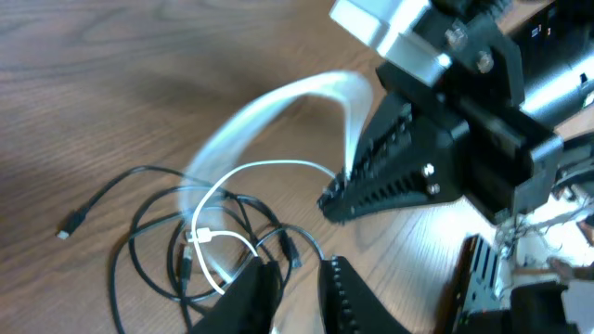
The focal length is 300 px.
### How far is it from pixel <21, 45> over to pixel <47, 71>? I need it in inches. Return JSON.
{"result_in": 1.6}

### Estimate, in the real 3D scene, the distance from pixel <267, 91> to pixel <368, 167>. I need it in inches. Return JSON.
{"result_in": 14.8}

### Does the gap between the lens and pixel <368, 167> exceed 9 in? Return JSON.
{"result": false}

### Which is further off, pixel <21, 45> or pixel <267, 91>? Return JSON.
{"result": "pixel <267, 91>"}

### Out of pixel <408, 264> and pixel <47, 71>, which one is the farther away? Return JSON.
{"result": "pixel <408, 264>"}

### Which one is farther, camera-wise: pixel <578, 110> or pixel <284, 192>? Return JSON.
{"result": "pixel <284, 192>"}

